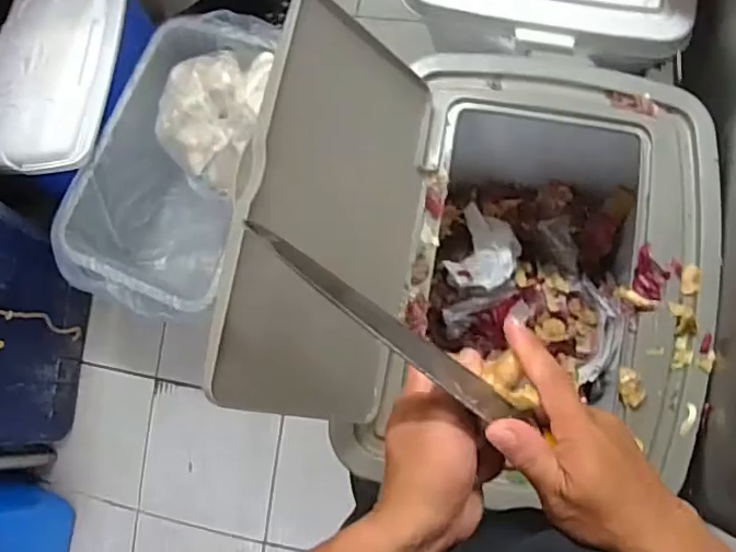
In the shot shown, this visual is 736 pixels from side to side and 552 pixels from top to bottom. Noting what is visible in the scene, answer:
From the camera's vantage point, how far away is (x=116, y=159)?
1275mm

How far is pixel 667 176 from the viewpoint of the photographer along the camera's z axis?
2.239ft

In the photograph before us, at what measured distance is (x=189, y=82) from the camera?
3.989 feet

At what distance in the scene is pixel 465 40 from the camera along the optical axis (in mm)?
799

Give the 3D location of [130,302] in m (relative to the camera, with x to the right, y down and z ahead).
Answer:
(-0.431, 0.049, 1.175)

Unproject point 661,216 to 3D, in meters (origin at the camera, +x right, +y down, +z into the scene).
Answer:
(0.314, -0.063, 0.675)

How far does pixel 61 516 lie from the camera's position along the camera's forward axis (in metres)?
1.34

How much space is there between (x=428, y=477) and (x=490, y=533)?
64 millimetres

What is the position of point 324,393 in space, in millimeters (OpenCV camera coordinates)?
(-35, 92, 524)

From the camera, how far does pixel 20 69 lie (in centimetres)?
122.3

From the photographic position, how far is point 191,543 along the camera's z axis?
4.500 feet

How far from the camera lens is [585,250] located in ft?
3.13

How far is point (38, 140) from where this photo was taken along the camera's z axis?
47.33 inches
